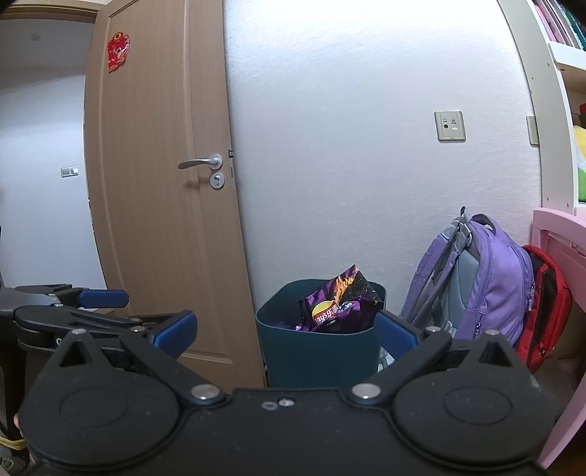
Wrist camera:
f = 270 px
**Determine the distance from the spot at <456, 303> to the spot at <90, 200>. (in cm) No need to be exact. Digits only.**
142

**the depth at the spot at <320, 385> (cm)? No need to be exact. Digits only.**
43

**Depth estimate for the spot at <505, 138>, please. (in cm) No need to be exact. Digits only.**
53

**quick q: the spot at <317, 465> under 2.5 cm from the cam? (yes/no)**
no

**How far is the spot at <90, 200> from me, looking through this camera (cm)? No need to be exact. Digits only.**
103

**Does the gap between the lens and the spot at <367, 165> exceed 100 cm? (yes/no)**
no

